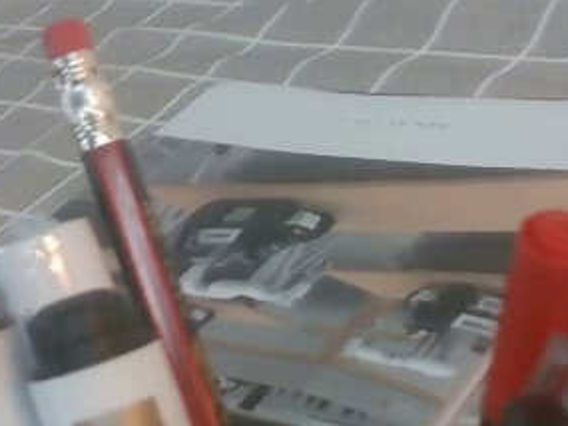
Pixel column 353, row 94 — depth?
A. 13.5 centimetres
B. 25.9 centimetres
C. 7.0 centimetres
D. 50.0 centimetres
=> D
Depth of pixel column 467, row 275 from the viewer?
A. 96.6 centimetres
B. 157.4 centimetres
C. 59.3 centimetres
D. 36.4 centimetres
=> D
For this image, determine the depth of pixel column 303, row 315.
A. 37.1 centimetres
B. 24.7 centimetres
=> A
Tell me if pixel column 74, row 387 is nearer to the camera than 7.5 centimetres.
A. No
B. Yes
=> A
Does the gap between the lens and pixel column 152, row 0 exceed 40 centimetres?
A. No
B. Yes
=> B
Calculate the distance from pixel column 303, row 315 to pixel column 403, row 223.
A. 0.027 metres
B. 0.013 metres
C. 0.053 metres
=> C
